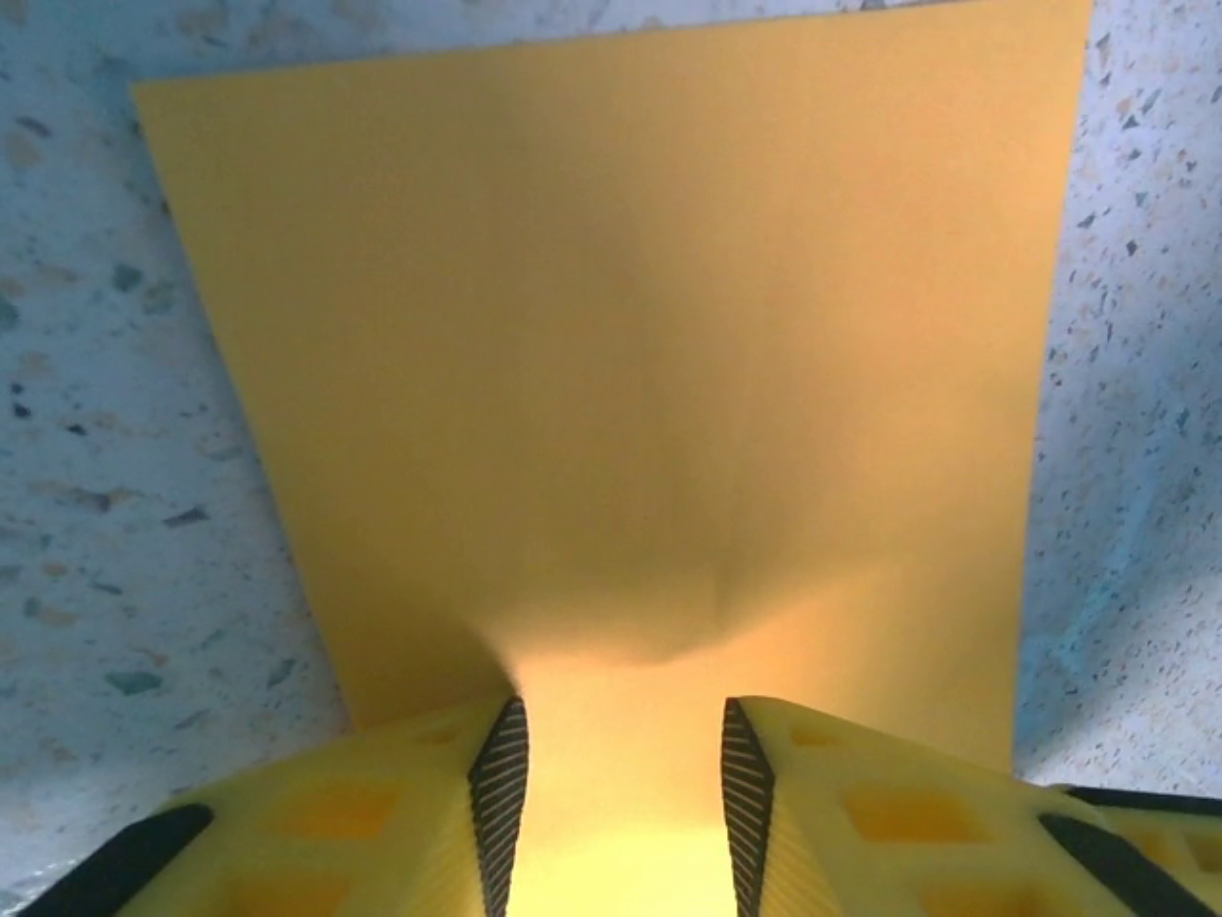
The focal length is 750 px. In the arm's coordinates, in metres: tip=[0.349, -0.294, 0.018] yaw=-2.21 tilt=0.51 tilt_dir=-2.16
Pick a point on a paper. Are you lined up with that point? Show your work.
Paper: pixel (634, 342)
Where the gripper would land: (599, 701)
Error right in the image ~ 0.005 m
Error up in the image ~ 0.049 m
Image right, in the arm's axes = (cos(yaw), sin(yaw)) = (cos(-2.21), sin(-2.21)) = (-0.597, -0.803)
Image up, in the arm's axes = (-sin(yaw), cos(yaw)) = (0.803, -0.597)
Move = error right * image right + error up * image up = 0.005 * (-0.597, -0.803) + 0.049 * (0.803, -0.597) = (0.036, -0.033) m
Goal = tip + move = (0.349, -0.294) + (0.036, -0.033) = (0.385, -0.327) m
Length of the move = sqrt(0.036**2 + (-0.033)**2) = 0.049 m
Lined up (within 0.02 m)? 0.049 >= 0.02, so no
